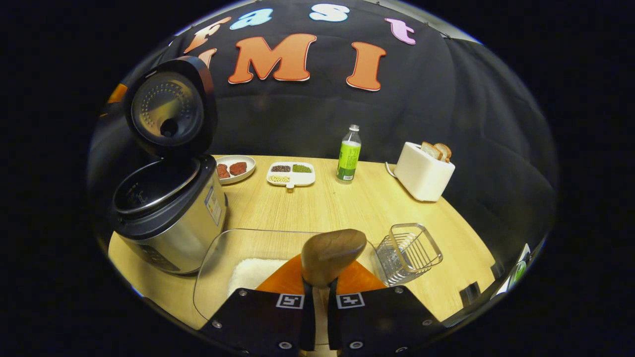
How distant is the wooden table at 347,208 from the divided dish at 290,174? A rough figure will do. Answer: 0.23 m
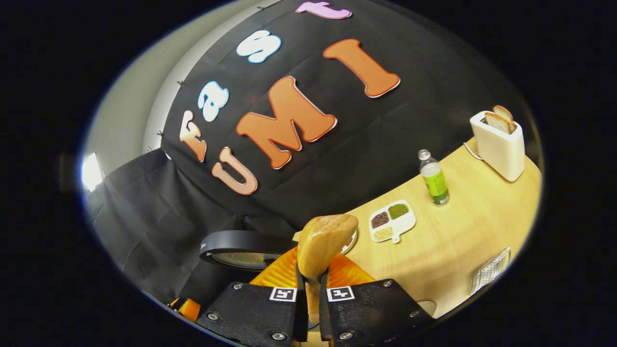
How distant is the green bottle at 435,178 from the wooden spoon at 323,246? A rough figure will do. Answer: 0.38 m
